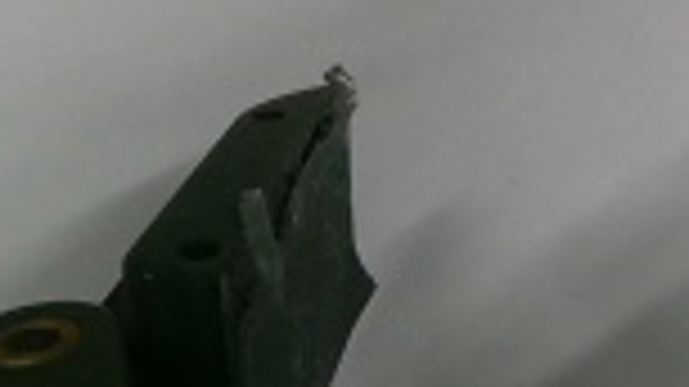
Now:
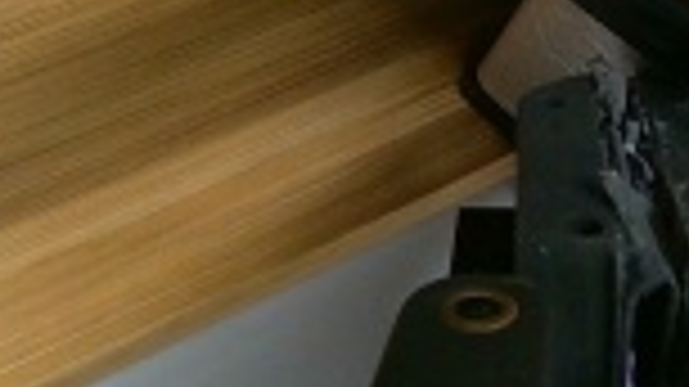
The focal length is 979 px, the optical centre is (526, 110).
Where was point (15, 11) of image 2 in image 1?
out of view
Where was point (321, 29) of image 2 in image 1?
out of view
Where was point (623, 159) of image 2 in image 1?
on the gripper
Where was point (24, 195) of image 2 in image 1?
out of view
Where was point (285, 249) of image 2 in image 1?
out of view
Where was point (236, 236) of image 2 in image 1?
out of view
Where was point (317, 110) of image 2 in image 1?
out of view
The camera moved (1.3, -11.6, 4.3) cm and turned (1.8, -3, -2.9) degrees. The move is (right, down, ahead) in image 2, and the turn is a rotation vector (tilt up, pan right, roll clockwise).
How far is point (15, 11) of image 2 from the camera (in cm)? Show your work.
In image 1: out of view, so can't triangulate
Depth ≈ 13.8 cm
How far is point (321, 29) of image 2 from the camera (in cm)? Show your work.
In image 1: out of view, so can't triangulate
Depth ≈ 14.4 cm
